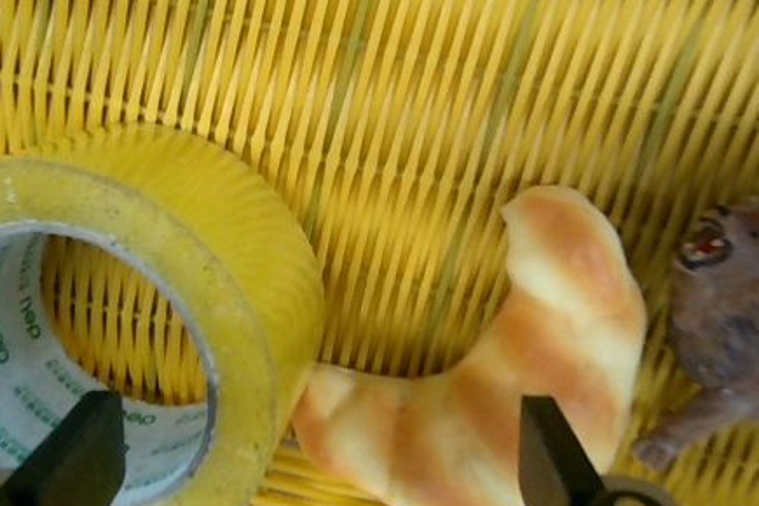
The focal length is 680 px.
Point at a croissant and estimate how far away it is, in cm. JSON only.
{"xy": [428, 442], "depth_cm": 19.2}
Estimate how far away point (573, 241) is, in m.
0.179
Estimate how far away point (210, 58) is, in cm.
19.3
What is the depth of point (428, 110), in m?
0.195
